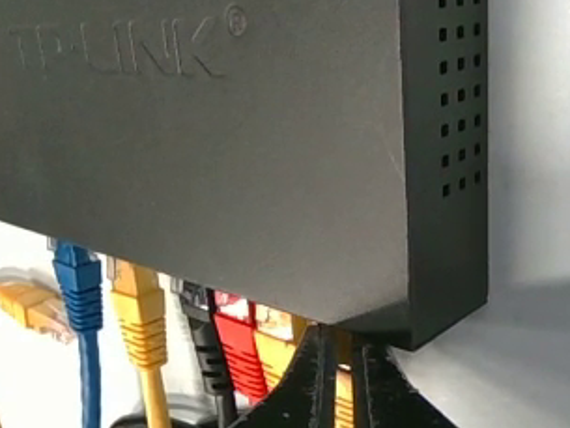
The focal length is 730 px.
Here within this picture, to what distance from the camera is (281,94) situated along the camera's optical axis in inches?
4.86

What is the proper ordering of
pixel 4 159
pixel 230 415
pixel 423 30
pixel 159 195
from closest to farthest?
pixel 423 30
pixel 159 195
pixel 230 415
pixel 4 159

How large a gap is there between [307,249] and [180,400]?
4.40 inches

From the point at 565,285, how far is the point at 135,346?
11.8cm

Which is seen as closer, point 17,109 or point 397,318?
point 397,318

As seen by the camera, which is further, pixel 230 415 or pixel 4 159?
pixel 4 159

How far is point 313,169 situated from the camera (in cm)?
12.3

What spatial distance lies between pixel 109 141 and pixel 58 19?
0.028 meters

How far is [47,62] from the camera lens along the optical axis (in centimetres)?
17.4

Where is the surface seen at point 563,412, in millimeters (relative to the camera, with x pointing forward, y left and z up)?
(128, -51, -36)

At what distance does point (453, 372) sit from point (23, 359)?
0.701 ft

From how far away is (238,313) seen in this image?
0.527 feet

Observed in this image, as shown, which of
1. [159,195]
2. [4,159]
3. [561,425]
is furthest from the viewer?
[4,159]

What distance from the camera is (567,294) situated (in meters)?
0.122

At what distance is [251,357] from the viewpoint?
0.164m

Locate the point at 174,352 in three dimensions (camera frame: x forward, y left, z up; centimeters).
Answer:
(21.7, 3.2, -4.1)

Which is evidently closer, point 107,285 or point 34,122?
point 34,122

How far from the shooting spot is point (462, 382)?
0.471 feet

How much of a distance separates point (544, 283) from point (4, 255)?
0.225 meters

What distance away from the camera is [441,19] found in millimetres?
110

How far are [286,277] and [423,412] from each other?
4.7 cm

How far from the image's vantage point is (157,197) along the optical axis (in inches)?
6.21

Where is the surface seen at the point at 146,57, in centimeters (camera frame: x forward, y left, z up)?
(14.7, 2.7, 3.0)
